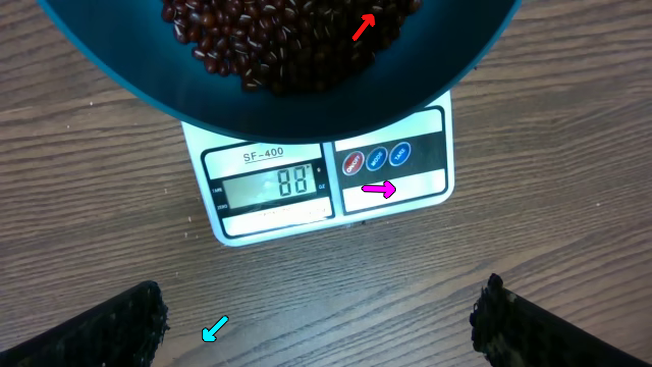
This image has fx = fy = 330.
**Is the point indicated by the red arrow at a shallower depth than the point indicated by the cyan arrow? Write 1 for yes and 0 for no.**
1

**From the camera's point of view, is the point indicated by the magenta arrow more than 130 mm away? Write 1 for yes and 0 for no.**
1

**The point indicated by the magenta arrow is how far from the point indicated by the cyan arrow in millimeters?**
163

